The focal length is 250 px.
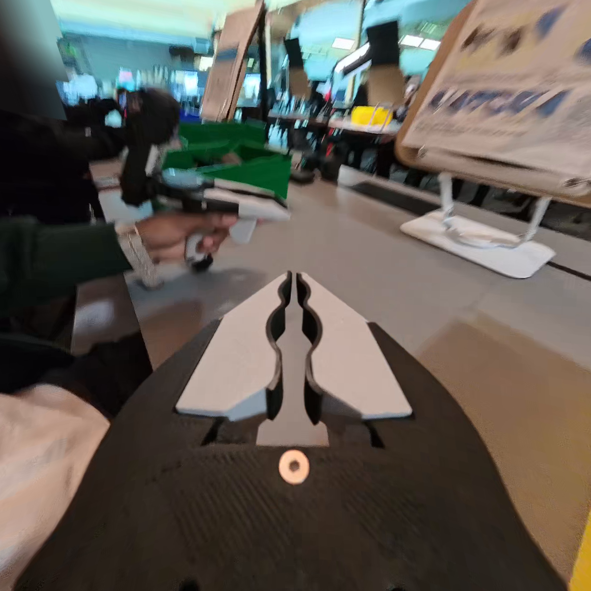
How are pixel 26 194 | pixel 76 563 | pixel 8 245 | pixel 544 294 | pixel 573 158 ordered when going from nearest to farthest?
1. pixel 76 563
2. pixel 8 245
3. pixel 573 158
4. pixel 544 294
5. pixel 26 194

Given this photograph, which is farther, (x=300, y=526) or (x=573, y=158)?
(x=573, y=158)

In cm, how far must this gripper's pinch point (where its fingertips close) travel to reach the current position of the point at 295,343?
13.7

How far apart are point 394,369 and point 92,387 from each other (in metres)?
0.303

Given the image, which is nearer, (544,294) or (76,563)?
(76,563)

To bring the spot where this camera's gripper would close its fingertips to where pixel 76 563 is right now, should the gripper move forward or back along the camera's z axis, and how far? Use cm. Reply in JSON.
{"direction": "back", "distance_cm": 11.4}

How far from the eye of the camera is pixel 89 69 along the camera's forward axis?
4.517 meters

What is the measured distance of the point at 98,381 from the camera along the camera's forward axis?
0.257m

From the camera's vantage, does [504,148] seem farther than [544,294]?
No

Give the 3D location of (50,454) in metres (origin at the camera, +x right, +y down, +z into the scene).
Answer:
(-0.180, 0.117, 0.182)

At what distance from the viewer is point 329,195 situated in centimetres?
65.9

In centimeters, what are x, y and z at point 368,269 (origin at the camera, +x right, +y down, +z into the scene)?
(11.5, -4.1, 39.0)

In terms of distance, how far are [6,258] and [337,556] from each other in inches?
14.15

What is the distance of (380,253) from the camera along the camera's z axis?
0.432m

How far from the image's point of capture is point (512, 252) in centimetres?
43.6

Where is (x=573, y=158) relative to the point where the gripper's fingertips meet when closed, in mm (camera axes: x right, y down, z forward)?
(320, -142, 132)

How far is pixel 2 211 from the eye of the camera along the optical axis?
0.785 m

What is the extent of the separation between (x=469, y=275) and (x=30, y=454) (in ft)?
1.717

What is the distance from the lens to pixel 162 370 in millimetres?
74

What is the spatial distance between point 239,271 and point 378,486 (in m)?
0.351

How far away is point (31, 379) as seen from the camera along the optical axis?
0.241 metres

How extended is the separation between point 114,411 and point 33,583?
25.5 cm

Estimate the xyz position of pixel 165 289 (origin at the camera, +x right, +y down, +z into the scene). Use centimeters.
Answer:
(-17.6, -0.8, 33.6)

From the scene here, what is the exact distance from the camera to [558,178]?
291 millimetres

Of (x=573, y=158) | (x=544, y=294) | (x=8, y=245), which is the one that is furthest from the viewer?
(x=544, y=294)

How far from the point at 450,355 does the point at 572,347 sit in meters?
0.145

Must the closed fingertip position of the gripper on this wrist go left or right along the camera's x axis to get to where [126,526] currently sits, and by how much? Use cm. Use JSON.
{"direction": "left", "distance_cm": 2.9}
